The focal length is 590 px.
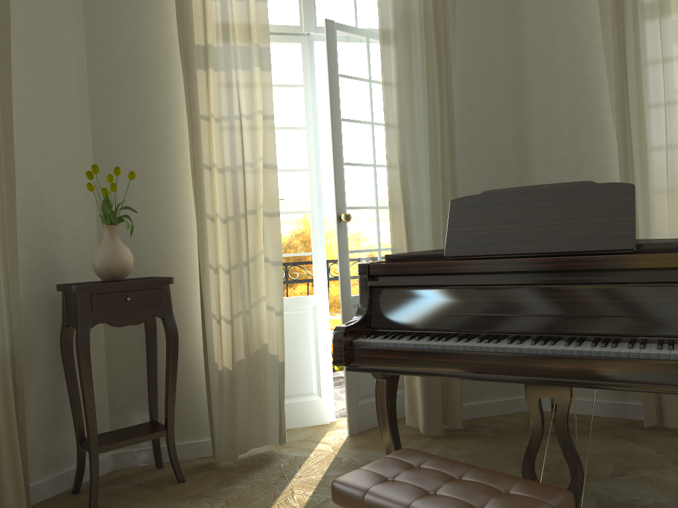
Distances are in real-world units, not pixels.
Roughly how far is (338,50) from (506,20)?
1.23 m

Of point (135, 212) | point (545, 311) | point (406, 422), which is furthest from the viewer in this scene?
point (406, 422)

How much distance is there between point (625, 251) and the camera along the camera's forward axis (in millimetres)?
2116

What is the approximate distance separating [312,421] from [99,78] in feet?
8.45

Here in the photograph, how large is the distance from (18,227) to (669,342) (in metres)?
2.97

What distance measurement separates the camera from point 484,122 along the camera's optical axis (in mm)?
4052

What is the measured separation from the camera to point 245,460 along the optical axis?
347 cm

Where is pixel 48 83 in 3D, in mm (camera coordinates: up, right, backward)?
(932, -1581, -3197)

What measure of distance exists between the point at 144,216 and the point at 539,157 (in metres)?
2.64

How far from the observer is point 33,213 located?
3092 mm

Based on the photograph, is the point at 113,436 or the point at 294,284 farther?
the point at 294,284

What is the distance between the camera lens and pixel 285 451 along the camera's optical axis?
3.58 meters

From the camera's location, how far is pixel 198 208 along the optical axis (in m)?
3.43

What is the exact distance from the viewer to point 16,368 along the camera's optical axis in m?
2.82

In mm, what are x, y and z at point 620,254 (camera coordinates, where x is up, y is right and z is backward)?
(-1, 1016, -2121)

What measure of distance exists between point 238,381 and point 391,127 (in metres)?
1.82

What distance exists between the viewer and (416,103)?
3749 mm

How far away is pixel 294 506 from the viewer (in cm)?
282

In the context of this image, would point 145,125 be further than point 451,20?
No

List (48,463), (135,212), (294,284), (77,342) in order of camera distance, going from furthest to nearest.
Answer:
(294,284)
(135,212)
(48,463)
(77,342)

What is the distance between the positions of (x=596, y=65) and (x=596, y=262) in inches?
90.3

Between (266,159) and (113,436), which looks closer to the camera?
(113,436)

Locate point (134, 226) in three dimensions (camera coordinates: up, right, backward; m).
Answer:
(0.16, -1.21, -3.48)
